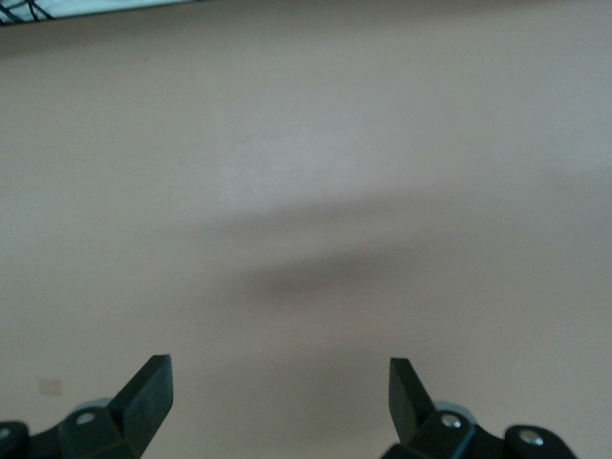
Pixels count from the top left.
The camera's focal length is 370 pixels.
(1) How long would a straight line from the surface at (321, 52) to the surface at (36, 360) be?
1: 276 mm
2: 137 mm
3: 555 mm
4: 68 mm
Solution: 3
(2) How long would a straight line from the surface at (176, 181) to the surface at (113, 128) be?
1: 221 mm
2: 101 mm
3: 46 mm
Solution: 2
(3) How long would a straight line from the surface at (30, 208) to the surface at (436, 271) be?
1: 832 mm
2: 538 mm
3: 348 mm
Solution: 2
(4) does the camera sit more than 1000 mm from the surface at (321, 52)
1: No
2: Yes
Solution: 1
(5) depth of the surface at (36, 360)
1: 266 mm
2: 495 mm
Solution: 2
